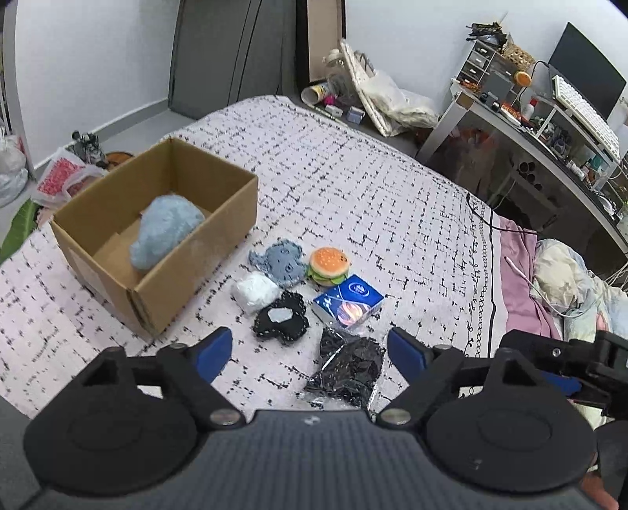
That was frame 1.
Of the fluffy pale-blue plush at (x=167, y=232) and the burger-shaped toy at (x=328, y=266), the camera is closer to the fluffy pale-blue plush.
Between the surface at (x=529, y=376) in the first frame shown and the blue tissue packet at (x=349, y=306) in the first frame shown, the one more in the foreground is the surface at (x=529, y=376) in the first frame shown.
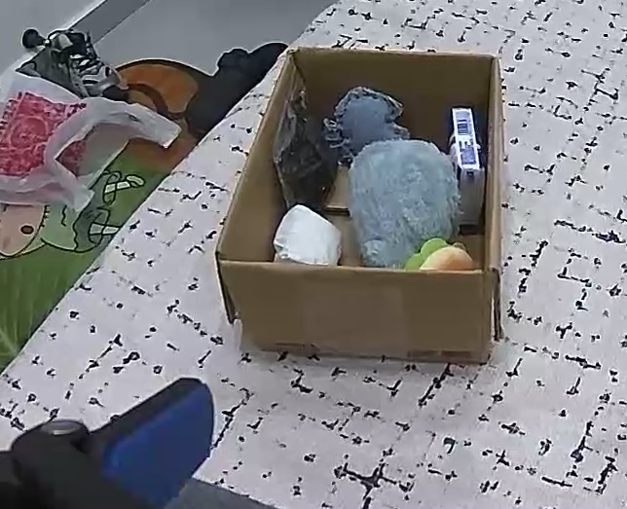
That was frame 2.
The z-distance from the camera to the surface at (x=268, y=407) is 44 cm.
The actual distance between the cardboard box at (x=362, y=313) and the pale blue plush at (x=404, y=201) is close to 8 cm.
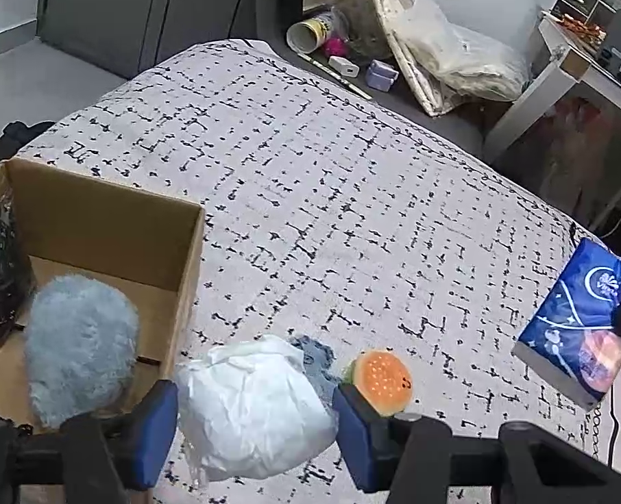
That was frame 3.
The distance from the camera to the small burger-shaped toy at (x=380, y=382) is 36 cm.
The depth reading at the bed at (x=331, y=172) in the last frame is 57 cm.
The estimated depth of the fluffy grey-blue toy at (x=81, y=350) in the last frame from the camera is 26 cm.
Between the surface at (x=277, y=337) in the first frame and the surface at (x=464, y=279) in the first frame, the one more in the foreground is the surface at (x=277, y=337) in the first frame.
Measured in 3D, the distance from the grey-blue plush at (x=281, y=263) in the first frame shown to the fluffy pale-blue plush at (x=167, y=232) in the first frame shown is 14 cm.
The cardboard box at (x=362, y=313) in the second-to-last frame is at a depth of 40 cm.
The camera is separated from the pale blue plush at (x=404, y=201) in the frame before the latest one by 44 cm.
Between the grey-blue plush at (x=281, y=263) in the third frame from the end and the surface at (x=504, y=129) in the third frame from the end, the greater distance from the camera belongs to the surface at (x=504, y=129) in the third frame from the end.
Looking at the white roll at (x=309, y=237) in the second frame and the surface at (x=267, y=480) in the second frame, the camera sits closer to the surface at (x=267, y=480) in the second frame.
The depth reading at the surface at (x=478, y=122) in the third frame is 93 cm.
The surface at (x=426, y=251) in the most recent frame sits 53 cm from the camera.
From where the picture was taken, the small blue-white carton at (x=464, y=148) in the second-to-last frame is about 47 cm away.
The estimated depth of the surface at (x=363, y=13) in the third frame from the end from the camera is 81 cm.
